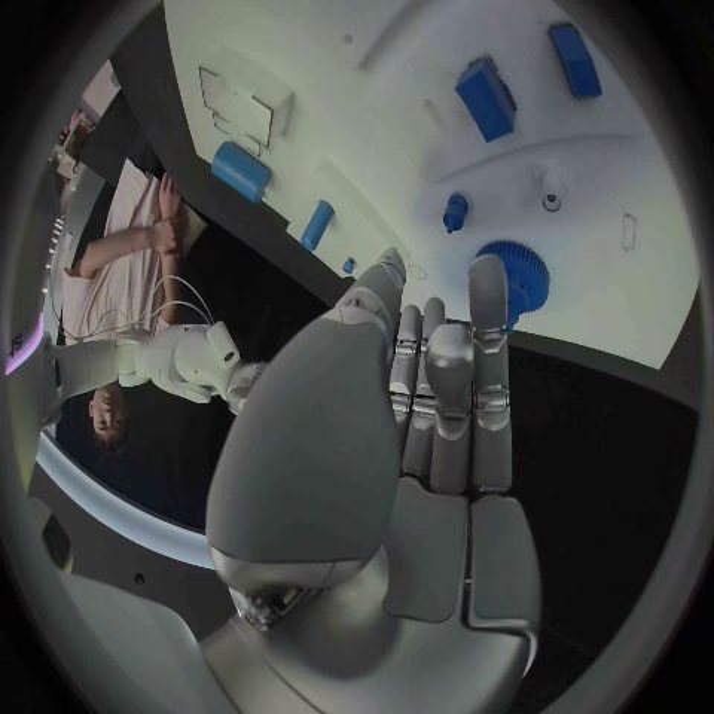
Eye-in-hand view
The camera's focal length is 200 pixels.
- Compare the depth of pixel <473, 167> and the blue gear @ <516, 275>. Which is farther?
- The blue gear @ <516, 275>
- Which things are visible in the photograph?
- The photograph shows a grey robotic hand, a white robotic arm, a person in a light-coloured shirt, and a white surface bearing a blue gear and several blue blocks and cylinders.
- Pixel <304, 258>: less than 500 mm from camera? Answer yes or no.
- Yes
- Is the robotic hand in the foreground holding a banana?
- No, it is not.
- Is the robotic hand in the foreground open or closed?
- The robotic hand is open, with its fingers extended.
